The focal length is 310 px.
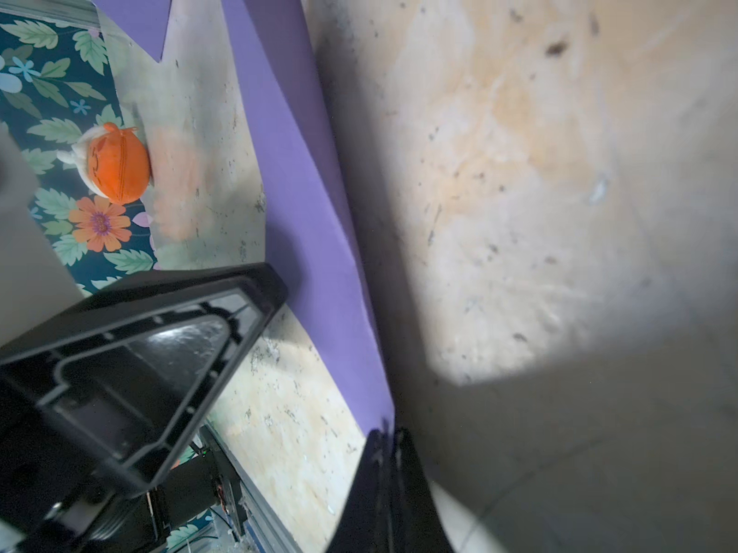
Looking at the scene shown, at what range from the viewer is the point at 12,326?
0.12 m

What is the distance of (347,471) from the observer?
14.2cm

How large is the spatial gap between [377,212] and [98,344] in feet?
0.31

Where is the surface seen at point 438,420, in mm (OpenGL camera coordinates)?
(20, -38, -88)

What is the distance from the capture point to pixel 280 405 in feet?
0.65

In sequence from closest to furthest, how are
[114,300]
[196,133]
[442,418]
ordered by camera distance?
[442,418]
[114,300]
[196,133]

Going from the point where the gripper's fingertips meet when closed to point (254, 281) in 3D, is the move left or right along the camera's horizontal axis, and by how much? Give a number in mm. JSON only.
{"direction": "left", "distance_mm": 42}

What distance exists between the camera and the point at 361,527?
2.43 inches

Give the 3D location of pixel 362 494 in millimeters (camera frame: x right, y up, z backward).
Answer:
(-1, -45, -69)

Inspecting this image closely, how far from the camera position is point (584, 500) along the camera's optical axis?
2.41 inches

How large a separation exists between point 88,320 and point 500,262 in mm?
122

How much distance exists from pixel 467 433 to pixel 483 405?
11 millimetres

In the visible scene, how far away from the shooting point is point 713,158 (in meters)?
0.04

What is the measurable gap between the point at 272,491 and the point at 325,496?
119 millimetres

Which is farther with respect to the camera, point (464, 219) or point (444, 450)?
point (444, 450)

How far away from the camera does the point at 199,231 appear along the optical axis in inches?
10.99

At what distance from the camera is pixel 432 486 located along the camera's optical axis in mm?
97

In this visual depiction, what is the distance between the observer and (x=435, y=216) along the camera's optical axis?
73 millimetres

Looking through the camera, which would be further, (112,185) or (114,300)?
(112,185)

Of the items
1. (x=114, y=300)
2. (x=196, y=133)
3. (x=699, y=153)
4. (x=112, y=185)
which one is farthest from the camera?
(x=112, y=185)

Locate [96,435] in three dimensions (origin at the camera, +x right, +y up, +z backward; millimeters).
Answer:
(-86, -47, -103)

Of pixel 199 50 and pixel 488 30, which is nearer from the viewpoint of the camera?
pixel 488 30

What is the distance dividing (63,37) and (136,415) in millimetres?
874

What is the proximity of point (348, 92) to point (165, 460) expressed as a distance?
5.10 inches

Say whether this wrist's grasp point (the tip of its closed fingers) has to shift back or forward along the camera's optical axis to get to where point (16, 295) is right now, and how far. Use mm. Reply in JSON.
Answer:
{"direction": "forward", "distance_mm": 24}

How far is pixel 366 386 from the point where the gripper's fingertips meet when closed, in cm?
1.7

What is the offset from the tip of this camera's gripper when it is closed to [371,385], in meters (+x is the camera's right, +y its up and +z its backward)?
(-0.003, 0.017, -0.002)
